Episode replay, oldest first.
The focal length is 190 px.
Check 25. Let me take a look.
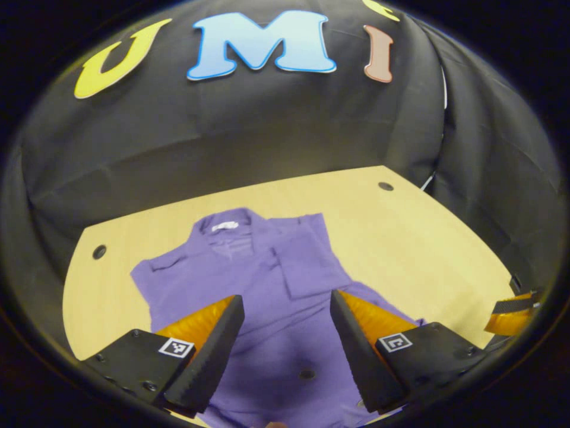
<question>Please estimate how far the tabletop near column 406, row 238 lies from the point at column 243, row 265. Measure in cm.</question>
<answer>36.6 centimetres</answer>
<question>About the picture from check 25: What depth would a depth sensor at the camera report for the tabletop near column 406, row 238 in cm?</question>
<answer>37.6 centimetres</answer>
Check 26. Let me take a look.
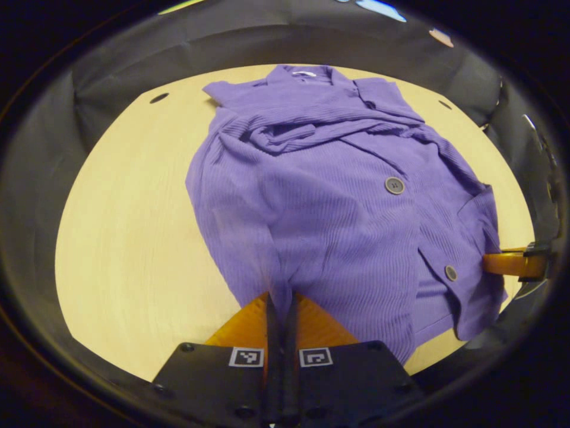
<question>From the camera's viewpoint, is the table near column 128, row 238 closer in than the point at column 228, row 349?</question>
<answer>no</answer>
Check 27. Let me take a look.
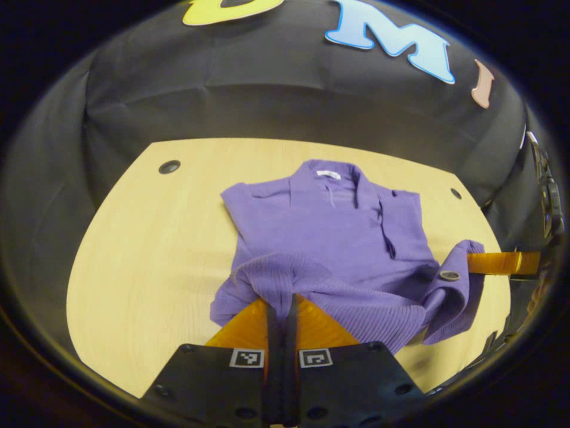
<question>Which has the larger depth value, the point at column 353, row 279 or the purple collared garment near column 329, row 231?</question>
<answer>the purple collared garment near column 329, row 231</answer>
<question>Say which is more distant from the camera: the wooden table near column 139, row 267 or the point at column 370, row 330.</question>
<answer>the wooden table near column 139, row 267</answer>
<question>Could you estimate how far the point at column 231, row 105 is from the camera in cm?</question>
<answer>45.2 centimetres</answer>
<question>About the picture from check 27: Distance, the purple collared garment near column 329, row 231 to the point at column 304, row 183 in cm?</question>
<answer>13.6 centimetres</answer>
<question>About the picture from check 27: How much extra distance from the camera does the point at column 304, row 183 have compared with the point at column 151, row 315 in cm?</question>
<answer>18.8 centimetres</answer>
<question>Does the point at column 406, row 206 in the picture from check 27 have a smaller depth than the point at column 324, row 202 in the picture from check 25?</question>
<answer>yes</answer>
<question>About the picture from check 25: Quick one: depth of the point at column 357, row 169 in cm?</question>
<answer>66.2 centimetres</answer>
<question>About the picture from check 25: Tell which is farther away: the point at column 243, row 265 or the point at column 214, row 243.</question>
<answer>the point at column 214, row 243</answer>
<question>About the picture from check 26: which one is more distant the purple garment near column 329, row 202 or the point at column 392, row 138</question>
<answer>the point at column 392, row 138</answer>
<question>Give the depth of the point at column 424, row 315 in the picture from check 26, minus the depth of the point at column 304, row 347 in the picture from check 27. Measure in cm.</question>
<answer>5.3 centimetres</answer>
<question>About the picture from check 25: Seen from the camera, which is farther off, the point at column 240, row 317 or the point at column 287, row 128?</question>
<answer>the point at column 287, row 128</answer>
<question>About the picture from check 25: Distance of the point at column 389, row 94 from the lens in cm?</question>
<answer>42.0 centimetres</answer>
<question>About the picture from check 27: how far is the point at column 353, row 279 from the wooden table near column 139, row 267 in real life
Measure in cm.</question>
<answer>35.6 centimetres</answer>
